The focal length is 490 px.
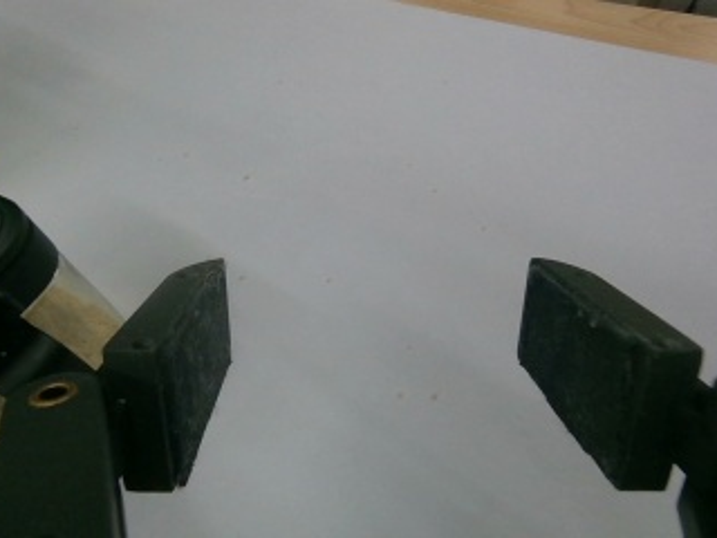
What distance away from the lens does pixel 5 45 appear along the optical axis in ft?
1.34

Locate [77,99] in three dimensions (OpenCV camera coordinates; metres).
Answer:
(-0.204, -0.123, 0.342)

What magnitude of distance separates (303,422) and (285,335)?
0.04m

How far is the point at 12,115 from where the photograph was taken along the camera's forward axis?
1.119ft

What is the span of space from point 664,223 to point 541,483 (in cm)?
12.8

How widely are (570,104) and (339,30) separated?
0.17m

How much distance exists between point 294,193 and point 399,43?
148mm

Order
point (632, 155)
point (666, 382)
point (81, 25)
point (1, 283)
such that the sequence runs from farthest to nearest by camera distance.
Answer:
point (81, 25) → point (632, 155) → point (1, 283) → point (666, 382)

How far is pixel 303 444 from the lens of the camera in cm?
17.8

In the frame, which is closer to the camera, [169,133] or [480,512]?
[480,512]

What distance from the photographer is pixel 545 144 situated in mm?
253

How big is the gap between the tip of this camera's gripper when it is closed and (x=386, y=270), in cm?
10.7

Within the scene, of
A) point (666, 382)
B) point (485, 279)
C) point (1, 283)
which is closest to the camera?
point (666, 382)

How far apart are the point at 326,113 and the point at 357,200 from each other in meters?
0.08

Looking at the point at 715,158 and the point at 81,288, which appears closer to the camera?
the point at 81,288

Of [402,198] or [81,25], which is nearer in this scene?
[402,198]

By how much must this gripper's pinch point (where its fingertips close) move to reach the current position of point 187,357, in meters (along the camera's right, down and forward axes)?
(-0.031, 0.008, -0.037)

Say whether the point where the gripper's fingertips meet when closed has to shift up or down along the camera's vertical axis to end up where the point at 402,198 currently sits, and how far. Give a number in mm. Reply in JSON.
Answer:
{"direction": "up", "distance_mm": 42}

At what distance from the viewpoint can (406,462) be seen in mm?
170

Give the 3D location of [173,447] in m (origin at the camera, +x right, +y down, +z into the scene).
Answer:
(-0.027, 0.026, 0.070)

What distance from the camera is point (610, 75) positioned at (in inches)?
11.02

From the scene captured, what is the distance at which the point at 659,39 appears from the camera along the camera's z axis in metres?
0.32

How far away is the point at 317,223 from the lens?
0.24 metres

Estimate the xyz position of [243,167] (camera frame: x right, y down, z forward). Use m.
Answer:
(-0.066, -0.058, 0.275)

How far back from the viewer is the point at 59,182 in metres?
0.29

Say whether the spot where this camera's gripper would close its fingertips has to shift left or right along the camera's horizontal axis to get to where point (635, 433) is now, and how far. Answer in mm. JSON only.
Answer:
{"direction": "right", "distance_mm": 34}

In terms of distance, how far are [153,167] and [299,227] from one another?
0.362ft
